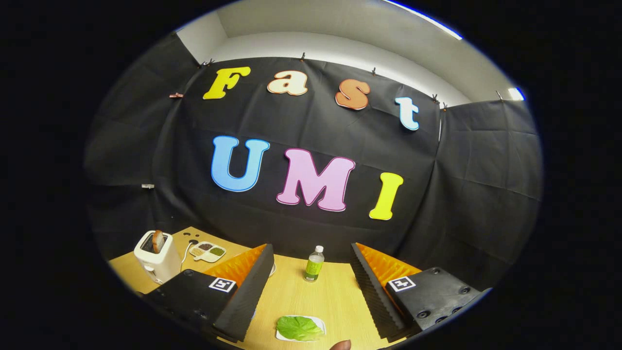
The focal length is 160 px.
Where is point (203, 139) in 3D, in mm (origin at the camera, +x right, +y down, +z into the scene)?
(-688, -294, 772)

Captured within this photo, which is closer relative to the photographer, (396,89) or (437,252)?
(437,252)

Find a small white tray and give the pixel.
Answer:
(318, 321)

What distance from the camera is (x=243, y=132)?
78.1cm

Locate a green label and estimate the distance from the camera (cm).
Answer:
[314,264], 53.5 cm

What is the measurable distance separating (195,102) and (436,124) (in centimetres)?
177.3

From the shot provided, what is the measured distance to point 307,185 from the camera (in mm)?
799

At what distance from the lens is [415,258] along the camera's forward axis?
79.2cm

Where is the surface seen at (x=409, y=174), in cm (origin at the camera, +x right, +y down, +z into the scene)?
(56.9, -5.0, 84.2)

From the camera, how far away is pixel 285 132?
79.0cm

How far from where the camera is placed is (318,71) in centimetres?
78.8

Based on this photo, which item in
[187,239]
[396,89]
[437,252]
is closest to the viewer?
[187,239]

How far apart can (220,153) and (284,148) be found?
14.66 inches

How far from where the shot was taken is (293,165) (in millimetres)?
791

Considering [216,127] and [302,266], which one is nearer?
[302,266]

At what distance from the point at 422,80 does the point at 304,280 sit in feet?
6.030

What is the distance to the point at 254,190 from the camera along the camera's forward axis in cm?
79.2

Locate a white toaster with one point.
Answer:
(156, 256)

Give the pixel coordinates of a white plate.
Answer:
[273,268]

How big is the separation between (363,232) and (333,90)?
0.962m

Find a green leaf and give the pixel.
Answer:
(299,327)

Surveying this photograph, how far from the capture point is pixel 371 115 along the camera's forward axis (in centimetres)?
81.6
